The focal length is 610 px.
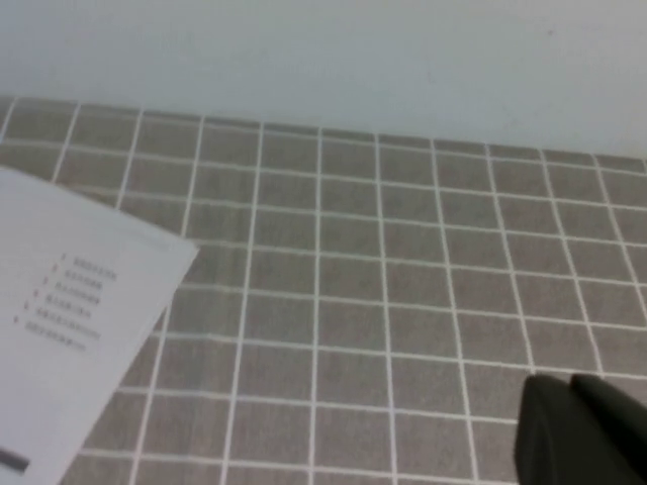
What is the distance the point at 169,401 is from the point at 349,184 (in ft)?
0.72

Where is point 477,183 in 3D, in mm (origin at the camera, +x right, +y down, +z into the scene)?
(134, -56, 502)

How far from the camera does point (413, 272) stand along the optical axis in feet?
1.44

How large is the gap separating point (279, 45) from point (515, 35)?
0.559ft

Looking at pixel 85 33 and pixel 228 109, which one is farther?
pixel 228 109

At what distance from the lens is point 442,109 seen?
49.9cm

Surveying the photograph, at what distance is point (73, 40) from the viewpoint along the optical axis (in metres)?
0.45

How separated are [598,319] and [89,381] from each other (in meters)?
0.35

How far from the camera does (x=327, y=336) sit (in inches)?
15.61

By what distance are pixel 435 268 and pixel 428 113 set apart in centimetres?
13.9

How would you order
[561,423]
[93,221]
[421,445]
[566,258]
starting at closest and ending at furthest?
1. [561,423]
2. [421,445]
3. [93,221]
4. [566,258]

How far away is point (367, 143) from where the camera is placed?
511 mm

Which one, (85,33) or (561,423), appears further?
(85,33)

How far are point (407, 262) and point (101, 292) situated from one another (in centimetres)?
21.1

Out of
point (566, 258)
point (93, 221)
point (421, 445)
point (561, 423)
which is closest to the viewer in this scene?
point (561, 423)

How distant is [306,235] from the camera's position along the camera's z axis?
444mm

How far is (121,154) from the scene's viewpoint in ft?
1.52

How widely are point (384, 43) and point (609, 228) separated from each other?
0.768 ft

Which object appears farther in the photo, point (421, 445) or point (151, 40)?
point (151, 40)

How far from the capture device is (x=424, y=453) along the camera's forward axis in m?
0.36

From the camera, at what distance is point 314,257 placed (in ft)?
1.42

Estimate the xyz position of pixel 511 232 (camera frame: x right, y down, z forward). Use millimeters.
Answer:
(153, -14, 476)

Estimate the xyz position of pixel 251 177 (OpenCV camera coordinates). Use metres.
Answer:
(-0.049, -0.057, 0.470)
